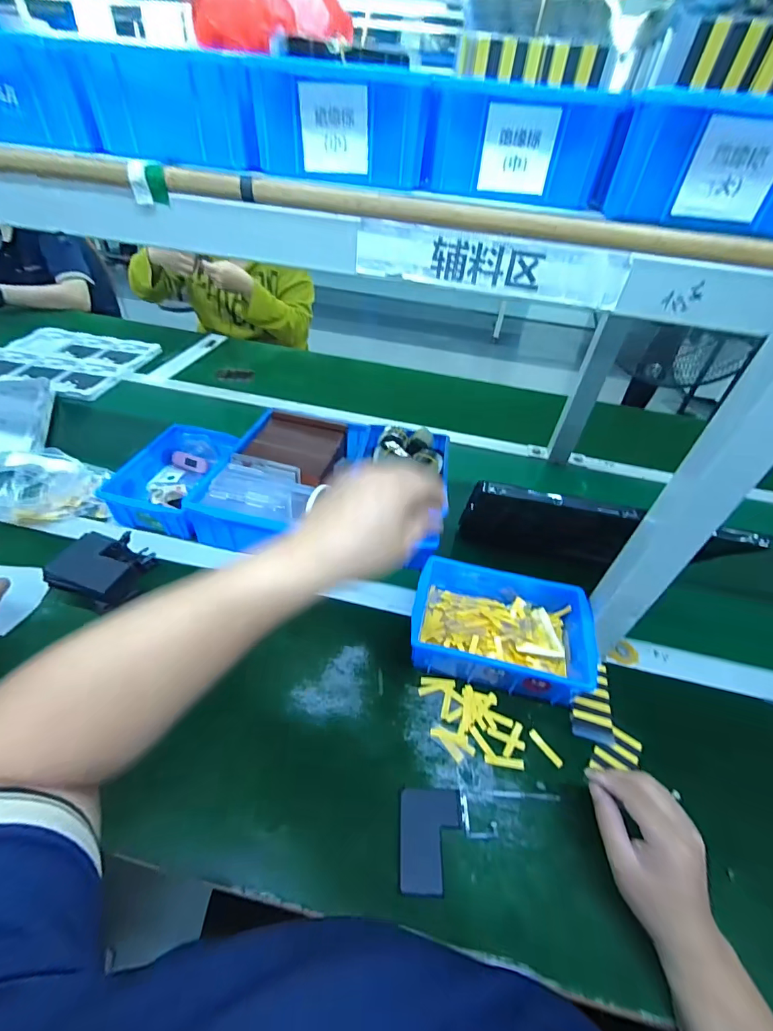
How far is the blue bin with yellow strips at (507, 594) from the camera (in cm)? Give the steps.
Edge pixels: (411, 615), (598, 657)
True size ~ 23.6 cm
Size in pixels = sqrt((598 - 411)**2 + (657 - 615)**2) = 192 px
Focal length ~ 420 px
Distance from the camera = focal length * true size / size in pixels = 420 * 23.6 / 192 = 51.6 cm
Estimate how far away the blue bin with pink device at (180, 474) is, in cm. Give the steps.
Edge pixels: (187, 426), (140, 530)
True size ~ 18.1 cm
Size in pixels = sqrt((187 - 140)**2 + (530 - 426)**2) = 114 px
Distance from the camera = focal length * true size / size in pixels = 420 * 18.1 / 114 = 66.7 cm
